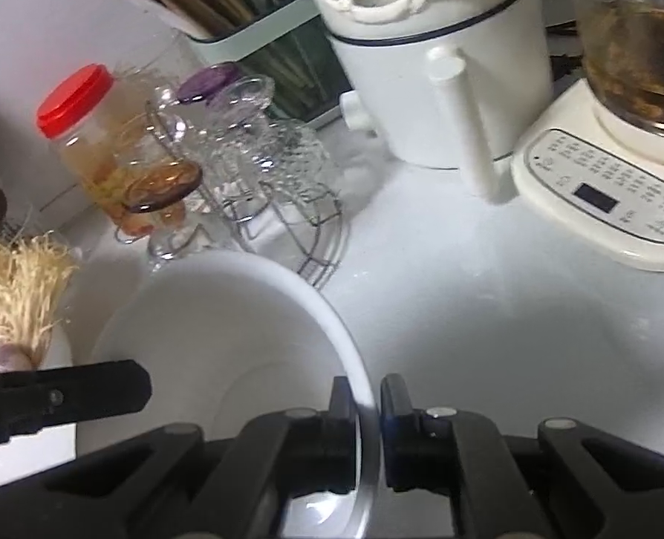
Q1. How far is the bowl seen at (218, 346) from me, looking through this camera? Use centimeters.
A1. ~17.6 centimeters

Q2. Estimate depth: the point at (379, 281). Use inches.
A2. ~15.8 inches

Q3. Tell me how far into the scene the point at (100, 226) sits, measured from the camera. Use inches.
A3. ~24.1 inches

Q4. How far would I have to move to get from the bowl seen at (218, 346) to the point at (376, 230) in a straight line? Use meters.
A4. ~0.272 meters

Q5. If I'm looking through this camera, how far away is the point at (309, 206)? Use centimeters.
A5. ~44.0 centimeters

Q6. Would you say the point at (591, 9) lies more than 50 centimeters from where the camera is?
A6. Nope

